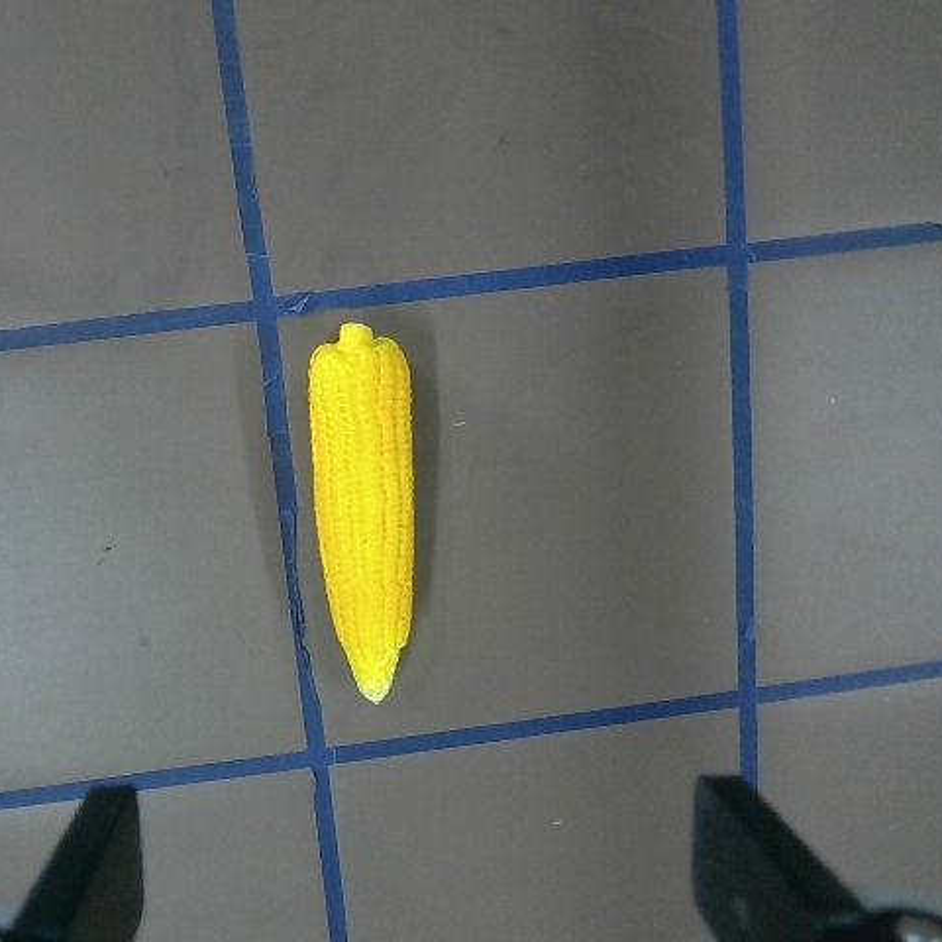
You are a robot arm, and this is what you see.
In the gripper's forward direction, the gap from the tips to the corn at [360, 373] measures 25.8 centimeters.
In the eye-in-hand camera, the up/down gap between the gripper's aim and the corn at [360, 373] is 7.6 centimeters up.
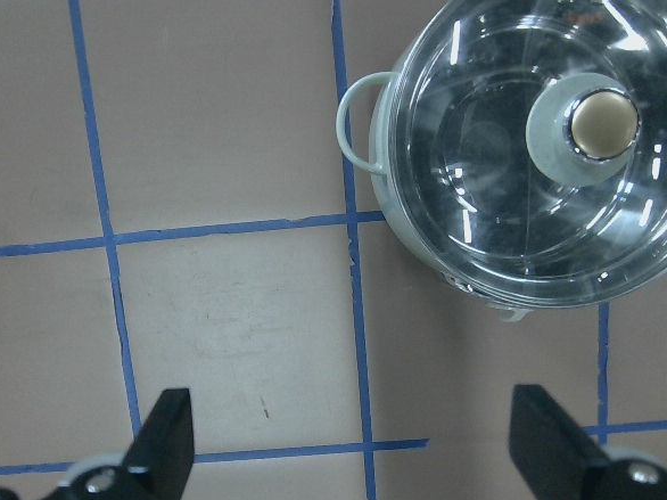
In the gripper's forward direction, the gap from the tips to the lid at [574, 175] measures 19.2 centimeters.
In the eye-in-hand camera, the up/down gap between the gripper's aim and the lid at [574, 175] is 6.1 centimeters up.
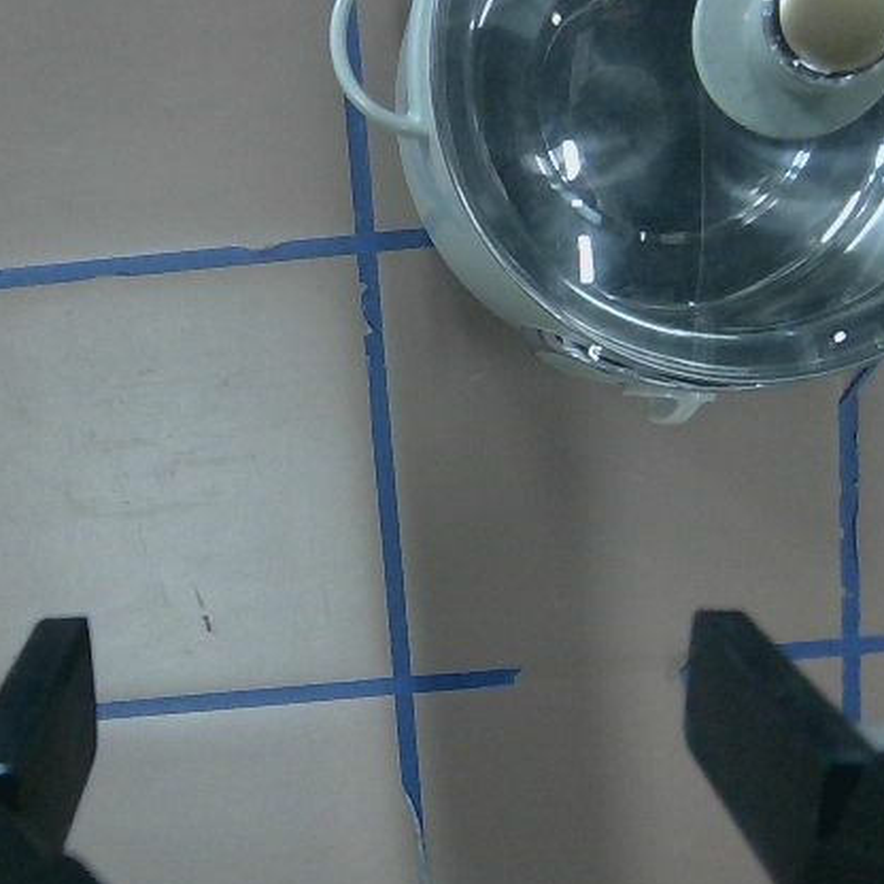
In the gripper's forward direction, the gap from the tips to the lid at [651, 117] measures 32.5 centimeters.
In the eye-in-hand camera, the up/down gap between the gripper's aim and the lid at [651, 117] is 10.4 centimeters up.
